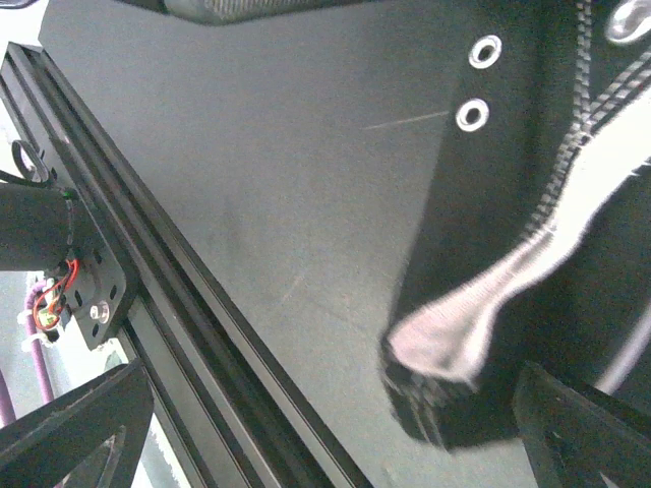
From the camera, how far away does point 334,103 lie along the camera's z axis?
18.0 centimetres

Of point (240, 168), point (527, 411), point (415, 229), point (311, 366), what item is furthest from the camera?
point (240, 168)

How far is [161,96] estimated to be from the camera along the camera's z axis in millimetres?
266

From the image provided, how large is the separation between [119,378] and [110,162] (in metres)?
0.269

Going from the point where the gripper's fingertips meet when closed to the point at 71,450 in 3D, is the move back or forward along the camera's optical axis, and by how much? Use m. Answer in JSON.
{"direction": "back", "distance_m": 0.028}

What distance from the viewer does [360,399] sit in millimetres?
162

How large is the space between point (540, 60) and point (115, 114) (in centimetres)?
30.1

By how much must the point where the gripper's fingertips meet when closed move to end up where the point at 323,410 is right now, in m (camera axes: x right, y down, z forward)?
(-0.002, 0.039, 0.077)

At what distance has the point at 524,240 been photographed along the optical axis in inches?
3.87

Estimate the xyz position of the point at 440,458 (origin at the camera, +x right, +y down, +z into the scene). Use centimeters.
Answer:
(4.3, 7.7, 14.2)

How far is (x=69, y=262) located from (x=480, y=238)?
29.8 cm

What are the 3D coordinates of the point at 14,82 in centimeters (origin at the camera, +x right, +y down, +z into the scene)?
(-34.0, -18.0, 43.6)

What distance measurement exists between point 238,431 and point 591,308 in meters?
0.168

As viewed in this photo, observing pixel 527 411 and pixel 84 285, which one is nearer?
pixel 527 411

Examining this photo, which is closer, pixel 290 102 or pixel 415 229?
pixel 415 229

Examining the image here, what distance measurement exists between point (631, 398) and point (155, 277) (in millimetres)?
240

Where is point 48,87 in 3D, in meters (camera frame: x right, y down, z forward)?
(-0.277, -0.159, 0.398)

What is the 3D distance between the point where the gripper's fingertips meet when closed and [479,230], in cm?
5.6

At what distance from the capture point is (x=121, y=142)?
0.295 meters

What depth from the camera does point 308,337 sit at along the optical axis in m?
0.180

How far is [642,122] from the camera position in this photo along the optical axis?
79 millimetres

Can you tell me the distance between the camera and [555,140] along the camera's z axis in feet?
0.305

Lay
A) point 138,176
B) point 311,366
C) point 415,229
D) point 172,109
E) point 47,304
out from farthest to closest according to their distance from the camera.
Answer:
1. point 47,304
2. point 138,176
3. point 172,109
4. point 311,366
5. point 415,229

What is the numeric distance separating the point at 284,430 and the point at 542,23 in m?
0.182

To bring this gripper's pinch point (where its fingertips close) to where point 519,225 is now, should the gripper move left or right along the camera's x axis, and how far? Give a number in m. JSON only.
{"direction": "right", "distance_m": 0.047}

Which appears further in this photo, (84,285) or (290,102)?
(84,285)

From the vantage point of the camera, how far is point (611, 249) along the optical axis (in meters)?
0.091
